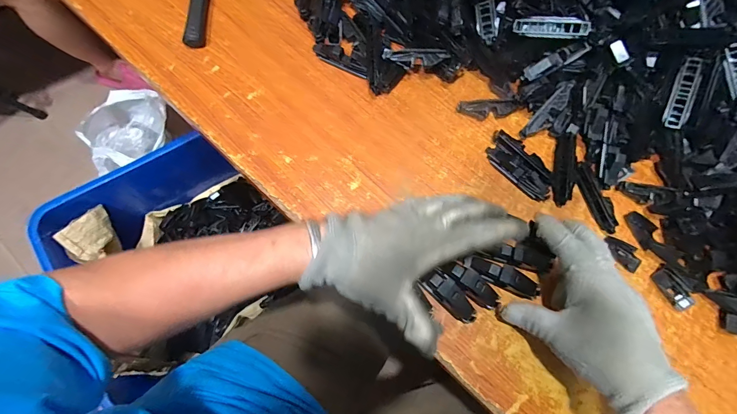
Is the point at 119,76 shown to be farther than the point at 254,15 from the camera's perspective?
Yes

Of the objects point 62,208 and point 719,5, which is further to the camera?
point 62,208

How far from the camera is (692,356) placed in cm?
34.6

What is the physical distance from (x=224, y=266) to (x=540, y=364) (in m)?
0.298

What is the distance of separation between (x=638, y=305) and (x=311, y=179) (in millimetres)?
314

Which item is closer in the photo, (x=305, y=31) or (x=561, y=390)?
(x=561, y=390)

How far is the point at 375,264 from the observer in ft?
0.915

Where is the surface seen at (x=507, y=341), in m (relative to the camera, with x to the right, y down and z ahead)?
(0.134, 0.129, 0.340)

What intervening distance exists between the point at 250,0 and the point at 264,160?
0.226m

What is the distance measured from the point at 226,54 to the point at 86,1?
0.186 meters

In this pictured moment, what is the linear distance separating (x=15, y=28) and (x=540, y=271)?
1.589m

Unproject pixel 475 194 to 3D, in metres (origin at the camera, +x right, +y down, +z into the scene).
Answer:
(0.117, -0.014, 0.387)

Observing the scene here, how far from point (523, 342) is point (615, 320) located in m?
0.090

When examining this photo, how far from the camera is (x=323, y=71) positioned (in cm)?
42.4

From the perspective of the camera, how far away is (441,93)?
1.395ft

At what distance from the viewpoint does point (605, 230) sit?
37.6 cm

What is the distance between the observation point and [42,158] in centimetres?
101.5

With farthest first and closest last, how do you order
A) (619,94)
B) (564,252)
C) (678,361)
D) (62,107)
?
(62,107), (619,94), (678,361), (564,252)

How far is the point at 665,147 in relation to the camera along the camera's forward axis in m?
0.383

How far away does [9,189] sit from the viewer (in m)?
1.001

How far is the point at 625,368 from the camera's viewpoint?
0.257m

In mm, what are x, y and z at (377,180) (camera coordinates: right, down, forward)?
(10, -29, 384)

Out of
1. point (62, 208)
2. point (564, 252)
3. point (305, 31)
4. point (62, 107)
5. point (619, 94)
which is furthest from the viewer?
point (62, 107)
